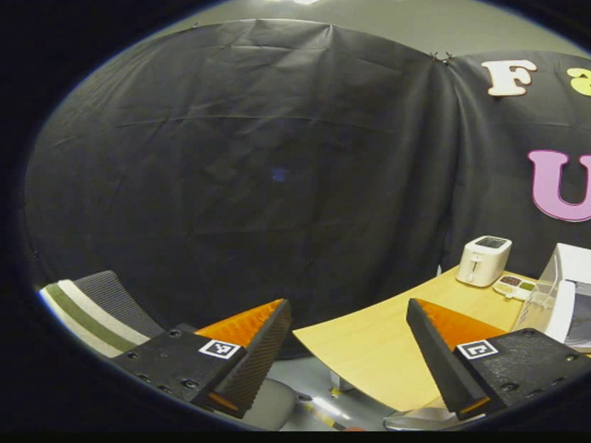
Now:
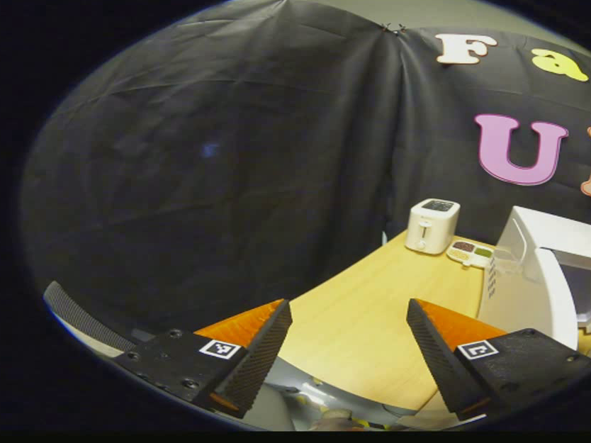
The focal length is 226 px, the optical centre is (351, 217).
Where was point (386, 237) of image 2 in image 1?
[440, 270]
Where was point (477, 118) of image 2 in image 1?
[530, 155]
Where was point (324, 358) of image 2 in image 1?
[364, 365]
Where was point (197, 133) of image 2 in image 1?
[278, 166]
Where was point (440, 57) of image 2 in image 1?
[491, 90]
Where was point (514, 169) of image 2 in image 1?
[565, 206]
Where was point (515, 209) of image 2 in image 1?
[558, 245]
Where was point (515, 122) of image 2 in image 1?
[565, 157]
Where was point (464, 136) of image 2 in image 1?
[518, 173]
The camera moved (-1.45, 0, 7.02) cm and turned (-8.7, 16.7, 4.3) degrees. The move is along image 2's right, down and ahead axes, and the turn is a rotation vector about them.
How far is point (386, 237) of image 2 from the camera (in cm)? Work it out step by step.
Same point in image 1: (440, 270)
Lens distortion: too large to triangulate
Depth by eye ≈ 92.5 cm
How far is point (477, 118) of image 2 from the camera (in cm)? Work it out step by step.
Same point in image 1: (530, 155)
Lens distortion: too large to triangulate
Depth by eye ≈ 60.3 cm
